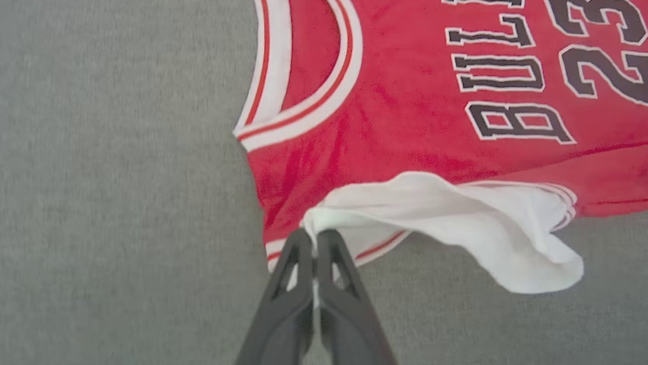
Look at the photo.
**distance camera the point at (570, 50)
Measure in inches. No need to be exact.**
10 in.

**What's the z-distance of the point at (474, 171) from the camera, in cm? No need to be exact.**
23 cm.

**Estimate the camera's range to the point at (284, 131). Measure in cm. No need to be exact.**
23 cm.

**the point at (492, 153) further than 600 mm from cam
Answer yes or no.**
No.

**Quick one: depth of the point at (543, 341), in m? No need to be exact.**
0.23 m.

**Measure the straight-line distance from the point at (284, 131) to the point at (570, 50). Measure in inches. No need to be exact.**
8 in.

